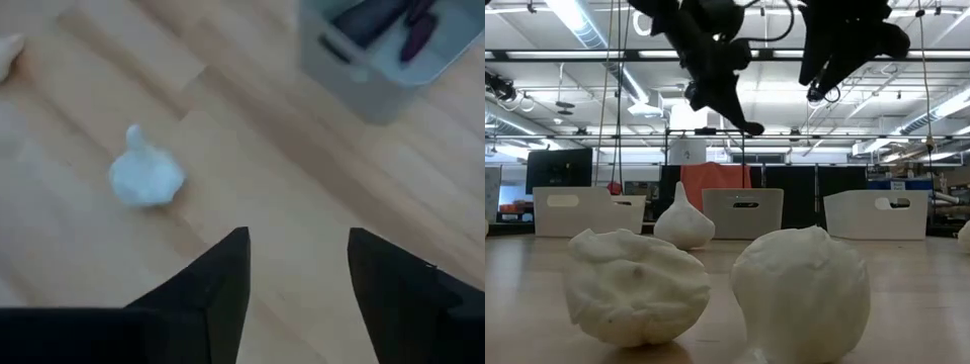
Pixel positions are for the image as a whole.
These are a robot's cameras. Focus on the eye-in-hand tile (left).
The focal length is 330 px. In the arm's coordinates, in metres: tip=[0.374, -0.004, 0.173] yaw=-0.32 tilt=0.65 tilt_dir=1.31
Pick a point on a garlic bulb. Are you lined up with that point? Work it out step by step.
Garlic bulb: pixel (146, 174)
Going straight down, the gripper lands at: (294, 267)
Offset right in the picture ≈ -0.121 m
Offset up in the picture ≈ 0.072 m
Picture right, in the arm's axes = (cos(yaw), sin(yaw)) = (cos(-0.32), sin(-0.32)) = (0.949, -0.315)
Picture up, in the arm's axes = (-sin(yaw), cos(yaw)) = (0.315, 0.949)
Move = offset right * picture right + offset up * picture up = -0.121 * (0.949, -0.315) + 0.072 * (0.315, 0.949) = (-0.092, 0.106) m
New position = tip + move = (0.374, -0.004) + (-0.092, 0.106) = (0.282, 0.102) m
Length of the move = sqrt((-0.092)^2 + 0.106^2) = 0.140 m
Lined up (within 0.02 m)? 0.140 >= 0.02, so no
